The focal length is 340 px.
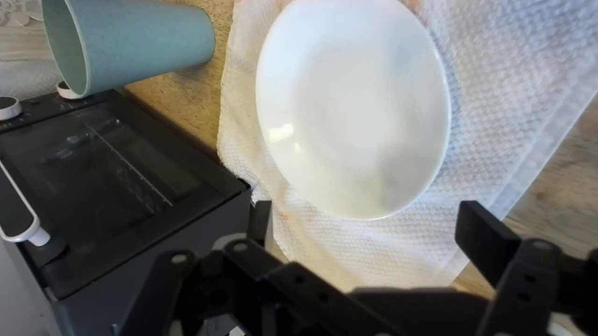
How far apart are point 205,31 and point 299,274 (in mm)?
317

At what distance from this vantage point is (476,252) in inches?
5.57

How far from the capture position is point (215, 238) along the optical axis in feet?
1.13

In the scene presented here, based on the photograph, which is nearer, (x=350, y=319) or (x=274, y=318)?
(x=350, y=319)

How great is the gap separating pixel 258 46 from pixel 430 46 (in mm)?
162

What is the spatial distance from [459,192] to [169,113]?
1.273ft

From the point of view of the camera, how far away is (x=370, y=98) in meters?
0.26

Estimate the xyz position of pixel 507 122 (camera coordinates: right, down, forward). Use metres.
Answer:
(0.122, -0.028, 0.203)

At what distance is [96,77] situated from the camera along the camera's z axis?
0.901 feet

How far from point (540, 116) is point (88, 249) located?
0.33 m

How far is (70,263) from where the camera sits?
0.27m

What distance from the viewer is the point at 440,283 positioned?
0.893 ft

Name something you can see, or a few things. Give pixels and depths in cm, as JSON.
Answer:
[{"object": "towel", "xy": [505, 116], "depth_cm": 20.3}, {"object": "plate", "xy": [355, 102], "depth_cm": 26.8}]

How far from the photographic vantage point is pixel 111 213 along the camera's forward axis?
1.048 ft

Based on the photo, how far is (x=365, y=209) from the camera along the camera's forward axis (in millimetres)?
288

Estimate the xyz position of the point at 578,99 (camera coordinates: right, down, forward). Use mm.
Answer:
(144, -37, 178)

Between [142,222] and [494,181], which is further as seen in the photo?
[142,222]

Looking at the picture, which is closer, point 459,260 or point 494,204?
point 494,204
